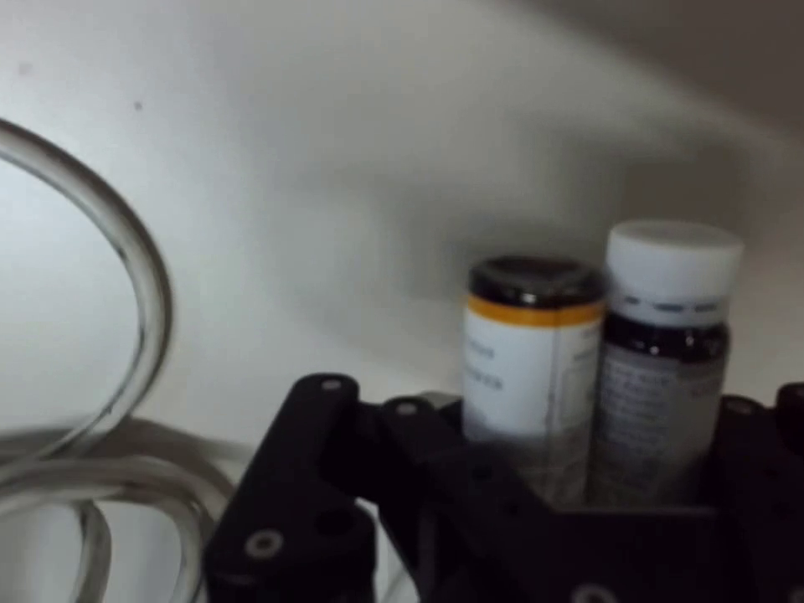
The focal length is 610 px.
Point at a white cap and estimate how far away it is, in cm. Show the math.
Position in the image: (670, 258)
Opposite edges: (606, 266), (733, 280)
Span in pixels = √((733 − 606)² + (280 − 266)²) = 128 px
Actual span ≈ 2.3 cm
Depth = focal length × actual span / span in pixels = 610 × 2.3 / 128 = 11.0 cm
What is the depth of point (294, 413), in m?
0.118
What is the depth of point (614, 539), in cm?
8.4
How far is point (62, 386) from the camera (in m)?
0.211
